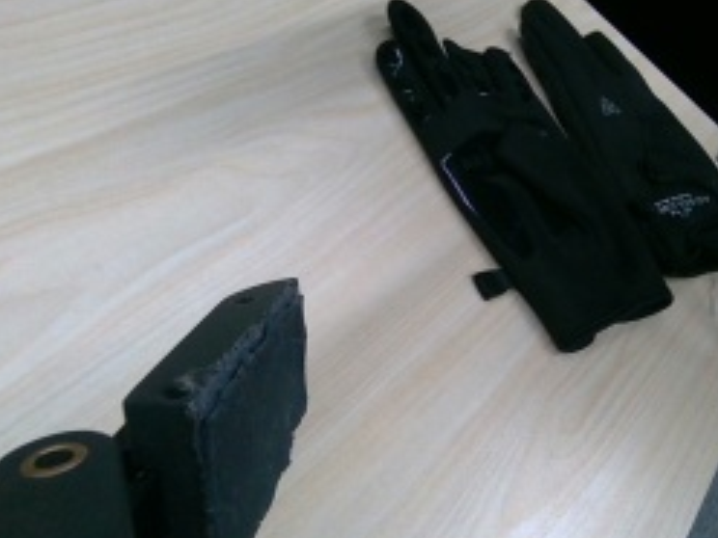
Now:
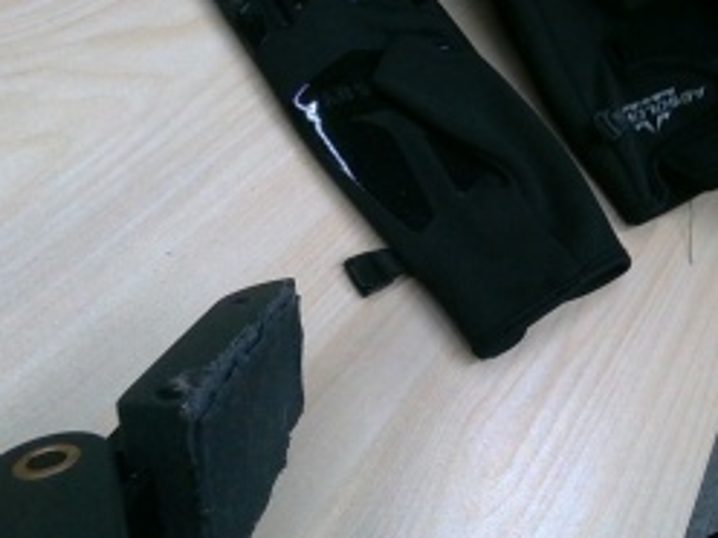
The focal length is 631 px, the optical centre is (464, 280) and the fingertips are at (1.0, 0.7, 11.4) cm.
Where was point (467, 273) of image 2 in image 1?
[556, 291]
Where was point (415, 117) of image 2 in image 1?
[523, 181]
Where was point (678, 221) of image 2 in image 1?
[704, 283]
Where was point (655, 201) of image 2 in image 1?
[686, 258]
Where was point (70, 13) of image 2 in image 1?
[303, 93]
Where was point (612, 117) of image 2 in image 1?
[653, 205]
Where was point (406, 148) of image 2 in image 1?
[517, 202]
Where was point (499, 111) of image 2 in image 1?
[580, 182]
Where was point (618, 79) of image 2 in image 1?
[651, 184]
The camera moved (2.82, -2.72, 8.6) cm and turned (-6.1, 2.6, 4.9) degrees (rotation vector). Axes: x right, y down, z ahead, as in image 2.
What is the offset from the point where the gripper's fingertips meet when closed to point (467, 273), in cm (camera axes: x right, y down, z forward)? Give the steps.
In image 1: (556, 291)
Lens distortion: small
Without the rotation = (556, 291) rotated by (6.1, -2.6, -4.9) degrees = (525, 217)
Disparity in x = 525 - 467 = 58 px
Pixels from centre = 525 - 464 = 61 px
Depth = (focal length · move right - pixels from centre · move ahead) / disparity = (631 · 2.82 - 61 · 8.6) / 58 = (1779.42 - 524.6) / 58 = 1254.82 / 58 = 21.6 cm
Right of the camera = (x - centre x) · depth / focal length = (467 - 464) · 21.6 / 631 = 0.1 cm
Down from the camera = (y - centre y) · depth / focal length = (273 - 280) · 21.6 / 631 = -0.2 cm
Offset = (right, down, depth) - fingertips = (0.1, -0.2, 21.6) - (1.0, 0.7, 11.4) = (-0.9, -0.9, 10.2) cm
Between the fingers? no
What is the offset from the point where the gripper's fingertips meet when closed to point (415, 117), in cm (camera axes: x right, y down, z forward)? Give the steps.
In image 1: (523, 181)
Lens distortion: small
Without the rotation = (523, 181) rotated by (6.1, -2.6, -4.9) degrees = (484, 108)
Disparity in x = 484 - 415 = 69 px
Pixels from centre = 484 - 464 = 20 px
Depth = (focal length · move right - pixels from centre · move ahead) / disparity = (631 · 2.82 - 20 · 8.6) / 69 = (1779.42 - 172) / 69 = 1607.42 / 69 = 23.3 cm
Right of the camera = (x - centre x) · depth / focal length = (415 - 464) · 23.3 / 631 = -1.8 cm
Down from the camera = (y - centre y) · depth / focal length = (117 - 280) · 23.3 / 631 = -6.0 cm
Offset = (right, down, depth) - fingertips = (-1.8, -6.0, 23.3) - (1.0, 0.7, 11.4) = (-2.8, -6.7, 11.9) cm
Between the fingers? no
